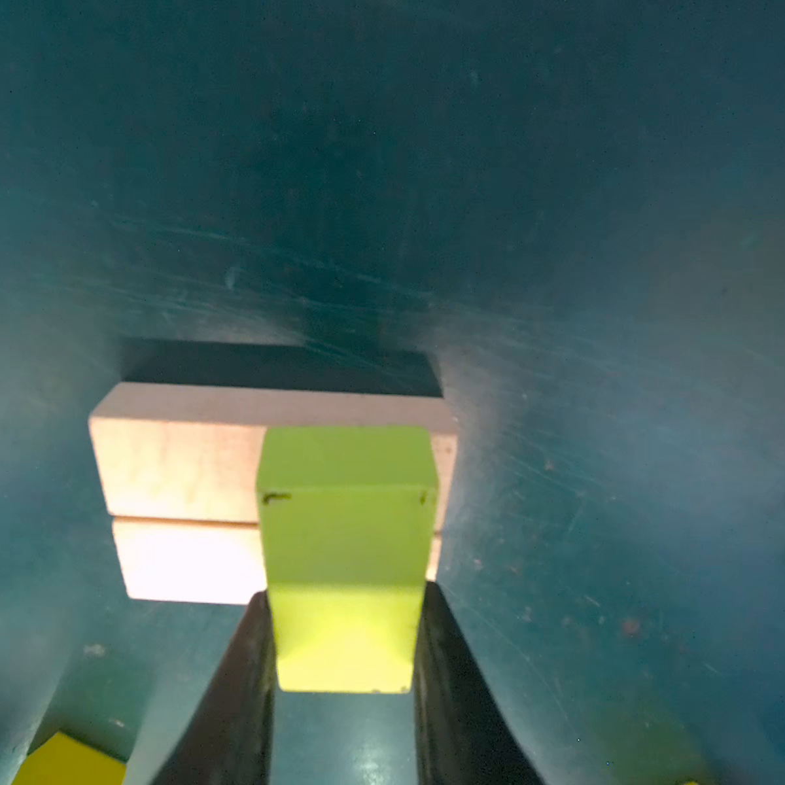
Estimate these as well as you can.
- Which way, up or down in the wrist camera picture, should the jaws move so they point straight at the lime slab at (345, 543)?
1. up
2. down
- 1
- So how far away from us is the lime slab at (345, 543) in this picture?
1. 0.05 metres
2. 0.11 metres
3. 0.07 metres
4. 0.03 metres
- 3
